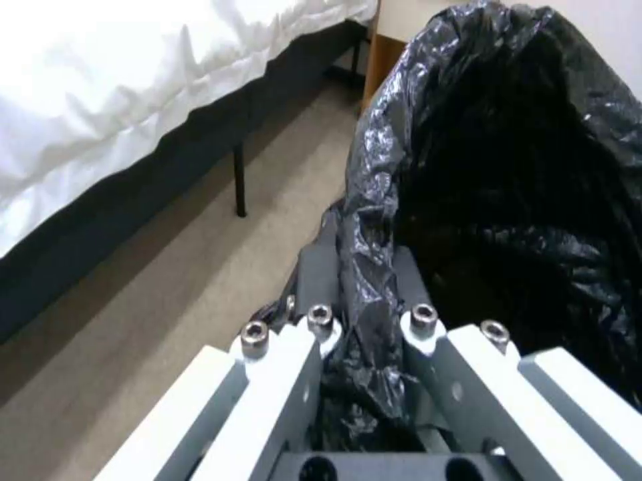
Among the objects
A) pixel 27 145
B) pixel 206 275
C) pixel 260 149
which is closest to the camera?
pixel 27 145

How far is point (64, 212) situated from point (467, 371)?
49.0 centimetres

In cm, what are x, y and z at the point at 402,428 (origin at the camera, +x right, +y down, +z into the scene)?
(2.2, 3.9, 8.9)

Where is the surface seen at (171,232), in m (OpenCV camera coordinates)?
(-0.385, -0.014, 0.841)

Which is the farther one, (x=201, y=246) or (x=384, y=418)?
(x=201, y=246)

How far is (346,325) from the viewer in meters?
0.10

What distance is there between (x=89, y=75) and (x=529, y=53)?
42.0 centimetres

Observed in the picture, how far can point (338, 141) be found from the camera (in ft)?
4.15

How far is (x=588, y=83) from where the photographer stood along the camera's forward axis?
5.89 inches

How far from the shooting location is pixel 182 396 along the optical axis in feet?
0.24

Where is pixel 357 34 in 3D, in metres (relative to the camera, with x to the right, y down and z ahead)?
(0.154, -0.644, 1.361)

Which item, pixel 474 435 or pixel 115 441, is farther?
pixel 115 441

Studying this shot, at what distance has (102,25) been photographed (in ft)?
1.19

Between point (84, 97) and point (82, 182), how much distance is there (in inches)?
3.21

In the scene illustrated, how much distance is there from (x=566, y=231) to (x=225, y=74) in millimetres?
545

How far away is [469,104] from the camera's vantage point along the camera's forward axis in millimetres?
159

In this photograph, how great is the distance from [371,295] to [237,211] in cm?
86.3

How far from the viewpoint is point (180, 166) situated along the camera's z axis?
1.956 feet

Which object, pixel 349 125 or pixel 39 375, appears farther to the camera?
pixel 349 125

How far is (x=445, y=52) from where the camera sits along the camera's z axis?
13.6cm

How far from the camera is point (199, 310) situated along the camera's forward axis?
2.320 feet

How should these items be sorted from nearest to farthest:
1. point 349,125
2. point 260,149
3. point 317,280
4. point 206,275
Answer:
point 317,280 < point 206,275 < point 260,149 < point 349,125

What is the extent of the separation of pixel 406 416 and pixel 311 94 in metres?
1.52
